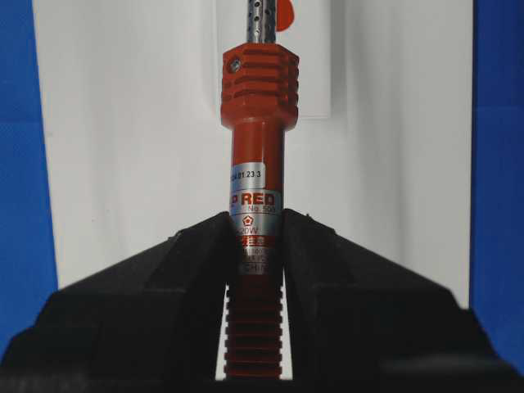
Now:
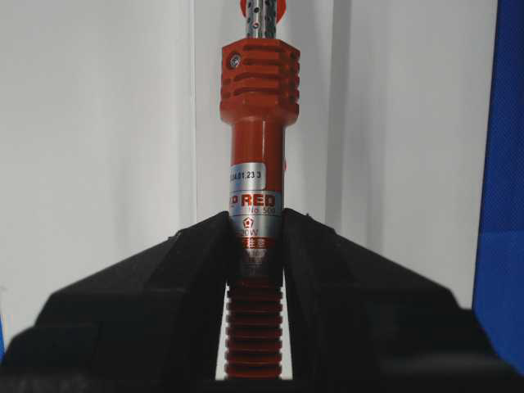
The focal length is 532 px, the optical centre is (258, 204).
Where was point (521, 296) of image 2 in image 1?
[518, 170]
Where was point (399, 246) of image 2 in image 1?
[400, 110]
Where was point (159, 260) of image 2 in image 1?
on the gripper
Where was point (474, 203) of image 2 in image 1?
[467, 73]
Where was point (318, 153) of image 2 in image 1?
[323, 16]
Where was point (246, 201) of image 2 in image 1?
moved
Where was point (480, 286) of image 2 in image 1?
[479, 158]
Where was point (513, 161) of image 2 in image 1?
[501, 38]
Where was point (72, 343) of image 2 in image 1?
on the gripper
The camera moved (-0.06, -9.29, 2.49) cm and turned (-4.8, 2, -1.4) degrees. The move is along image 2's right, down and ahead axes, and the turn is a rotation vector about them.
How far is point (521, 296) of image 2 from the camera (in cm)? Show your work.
Match in image 1: (518, 170)
Lens distortion: small
Without the rotation = (518, 170) rotated by (4.8, -2, 1.4) degrees = (499, 132)
Shift in y = 132 − 296 = -164 px
Pixels from centre = 132 − 204 = -72 px
Depth = (focal length × move down − pixels from centre × move ahead) / shift = (532 × (-9.29) − (-72) × 2.49) / (-164) = (-4942.28 − (-179.28)) / (-164) = -4763 / (-164) = 29.0 cm
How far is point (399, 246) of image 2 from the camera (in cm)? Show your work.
Match in image 1: (400, 110)
Lens distortion: small
Without the rotation = (400, 110) rotated by (4.8, -2, 1.4) degrees = (385, 68)
Shift in y = 68 − 246 = -178 px
Pixels from centre = 68 − 204 = -136 px
Depth = (focal length × move down − pixels from centre × move ahead) / shift = (532 × (-9.29) − (-136) × 2.49) / (-178) = (-4942.28 − (-338.64)) / (-178) = -4603.64 / (-178) = 25.9 cm
